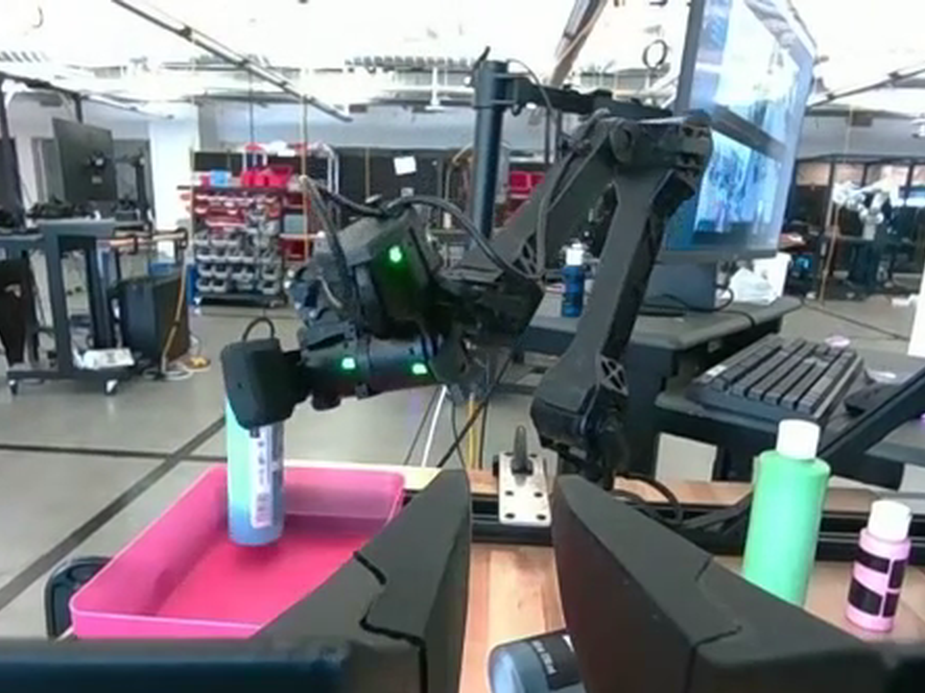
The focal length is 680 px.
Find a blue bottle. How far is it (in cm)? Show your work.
Location: (257, 510)
Edge pixels: (228, 473), (282, 473)
Size in pixels = 282 − 228 = 54 px
Real size ≈ 4.7 cm
Depth = focal length × real size / size in pixels = 680 × 4.7 / 54 = 59.2 cm
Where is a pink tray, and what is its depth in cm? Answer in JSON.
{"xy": [191, 585], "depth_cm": 55.9}
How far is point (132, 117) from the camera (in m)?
5.101
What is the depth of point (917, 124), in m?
4.709
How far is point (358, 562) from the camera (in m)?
0.074
